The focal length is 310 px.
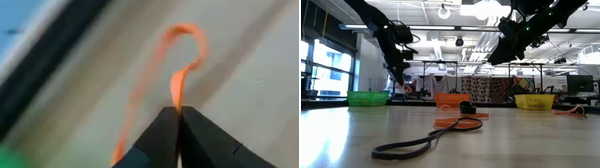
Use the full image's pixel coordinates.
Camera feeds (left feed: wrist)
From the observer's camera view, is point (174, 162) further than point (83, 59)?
No

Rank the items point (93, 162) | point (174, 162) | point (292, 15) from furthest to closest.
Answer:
point (93, 162) → point (292, 15) → point (174, 162)

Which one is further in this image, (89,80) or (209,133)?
(89,80)

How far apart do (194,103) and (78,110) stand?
0.079 m

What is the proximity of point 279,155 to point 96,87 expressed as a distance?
123mm

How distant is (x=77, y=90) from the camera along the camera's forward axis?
8.33 inches

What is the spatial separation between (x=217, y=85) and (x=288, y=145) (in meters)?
0.053

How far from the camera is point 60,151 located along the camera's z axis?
0.210m

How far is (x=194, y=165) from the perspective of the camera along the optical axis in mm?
80

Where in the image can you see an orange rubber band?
[177, 88]

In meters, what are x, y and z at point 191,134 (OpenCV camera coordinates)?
(0.011, 0.014, 0.083)

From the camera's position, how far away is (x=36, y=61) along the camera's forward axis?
0.205m

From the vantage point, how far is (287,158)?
178 millimetres

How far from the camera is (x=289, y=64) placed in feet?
0.596

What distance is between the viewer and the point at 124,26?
0.208 metres

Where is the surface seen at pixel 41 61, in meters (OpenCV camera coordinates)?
(-0.073, -0.015, 0.205)

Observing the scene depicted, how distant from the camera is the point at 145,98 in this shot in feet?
0.656
